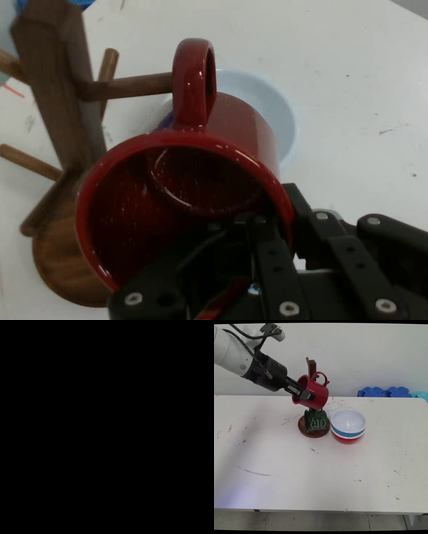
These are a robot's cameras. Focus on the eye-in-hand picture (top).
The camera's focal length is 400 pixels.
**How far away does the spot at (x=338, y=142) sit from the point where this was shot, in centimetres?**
That's 59.1 centimetres.

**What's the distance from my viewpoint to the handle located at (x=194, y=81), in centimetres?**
Approximately 15.5 centimetres.

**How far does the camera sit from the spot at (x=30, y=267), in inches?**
Close to 17.1 inches.

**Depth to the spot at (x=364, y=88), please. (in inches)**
About 25.8 inches.

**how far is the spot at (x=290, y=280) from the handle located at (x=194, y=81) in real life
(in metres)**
That's roughly 0.084 metres.

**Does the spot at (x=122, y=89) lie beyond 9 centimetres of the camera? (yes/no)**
Yes

